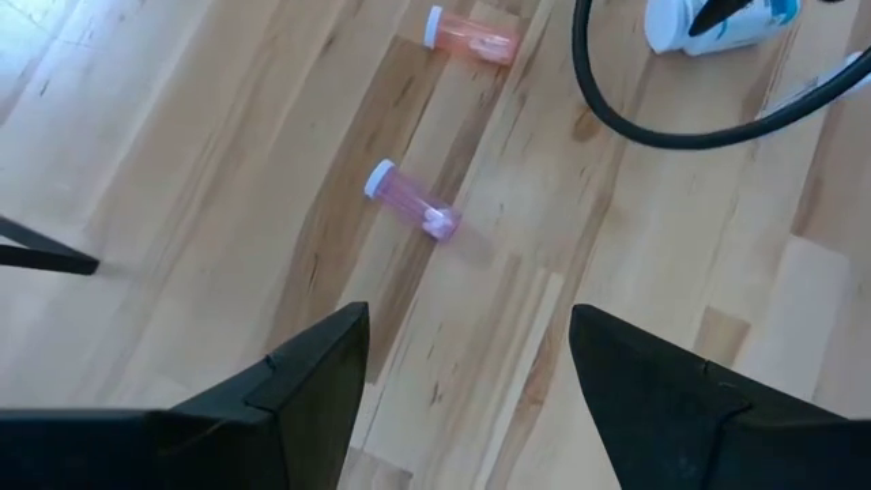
in-hand camera vertical offset from the gripper's centerline to the round white cap at <385, 165>: up: 9 mm
offset from gripper axis to the white bottle at <730, 38>: right: 188 mm / up: 89 mm
camera-to-white bottle at <730, 38> distance: 297 mm
the round white cap at <385, 165> horizontal side vs hand: left
end effector approach distance the orange bottle at <455, 34>: 257 mm
